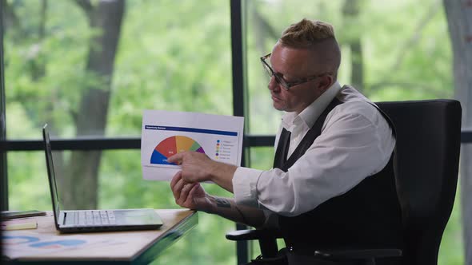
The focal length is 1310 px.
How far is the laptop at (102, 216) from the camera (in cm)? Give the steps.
Edge pixels: (42, 128), (162, 225)
True size ≈ 41.7 cm
Size in the image = √((162 - 42)² + (225 - 128)²) = 154 px
Distance from the camera = focal length × true size / size in the image = 1310 × 41.7 / 154 = 354.7 cm
